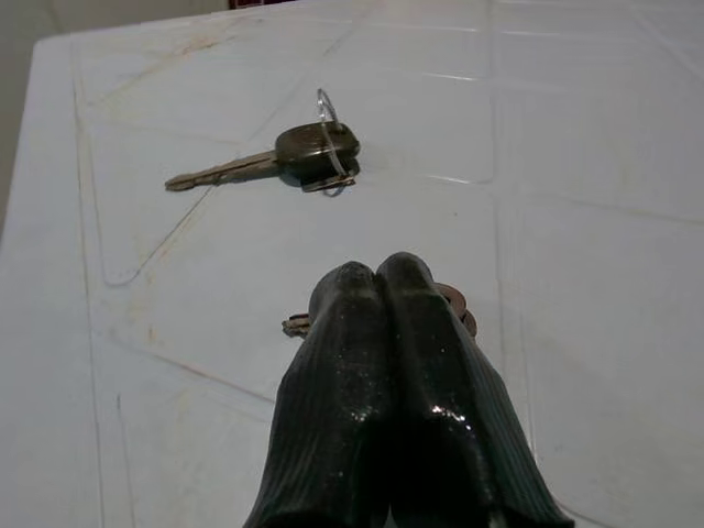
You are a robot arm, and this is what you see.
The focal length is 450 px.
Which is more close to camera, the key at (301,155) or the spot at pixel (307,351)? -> the spot at pixel (307,351)
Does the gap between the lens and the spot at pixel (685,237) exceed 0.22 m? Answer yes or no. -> no
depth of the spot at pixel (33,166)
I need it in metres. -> 0.197 m
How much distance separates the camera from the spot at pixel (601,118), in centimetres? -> 19.8 cm
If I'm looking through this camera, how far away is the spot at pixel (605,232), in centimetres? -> 14.2 cm
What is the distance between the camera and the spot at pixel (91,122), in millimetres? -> 226 mm
